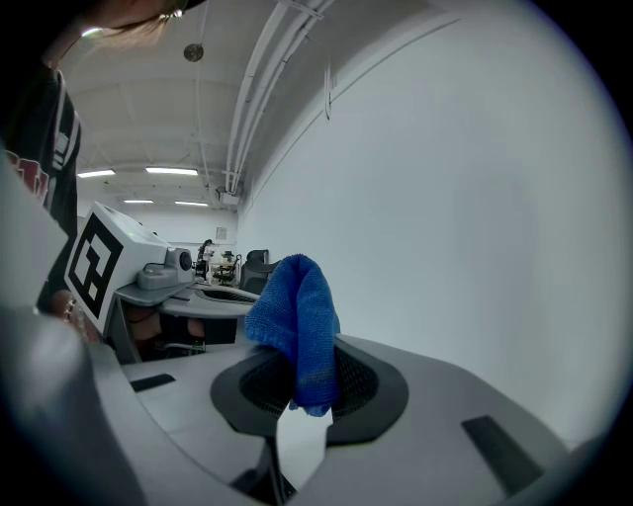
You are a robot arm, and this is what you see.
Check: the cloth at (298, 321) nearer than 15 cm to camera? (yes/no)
Yes
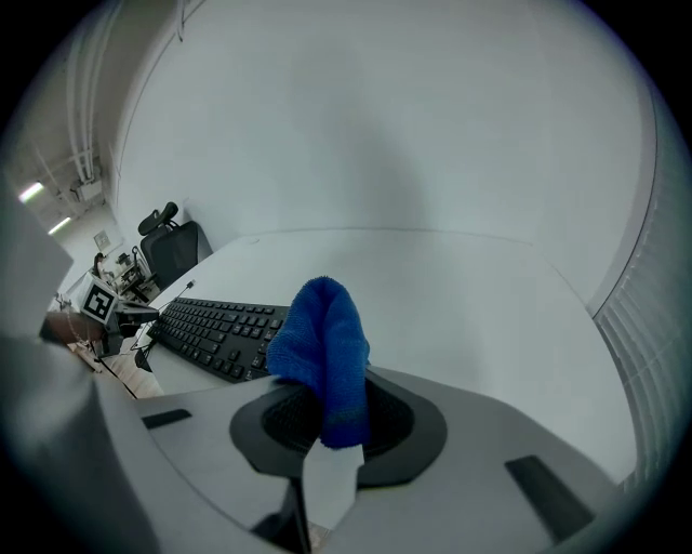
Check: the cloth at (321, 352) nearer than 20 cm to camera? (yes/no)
Yes
